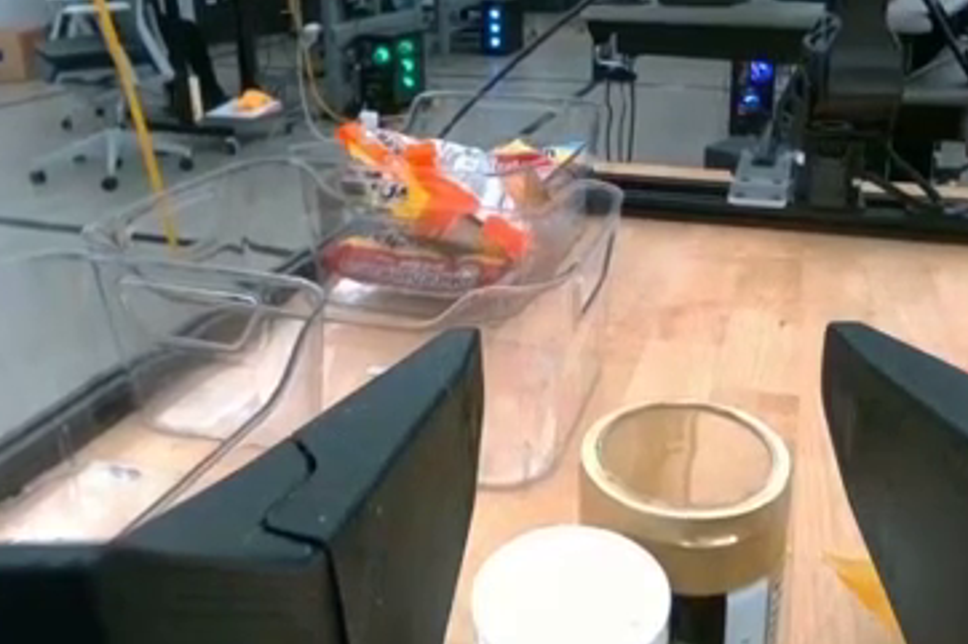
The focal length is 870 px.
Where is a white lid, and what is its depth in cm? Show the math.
Position in the image: (573, 591)
Endpoints: (471, 599), (669, 599)
Span in pixels = 669 − 471 = 198 px
Real span ≈ 4.3 cm
Distance = focal length × real span ÷ span in pixels = 870 × 4.3 ÷ 198 = 18.9 cm
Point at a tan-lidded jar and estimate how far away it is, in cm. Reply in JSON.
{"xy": [685, 460], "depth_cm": 25.1}
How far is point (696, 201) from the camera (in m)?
0.770
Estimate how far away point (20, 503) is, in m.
0.394
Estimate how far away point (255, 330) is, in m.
0.553
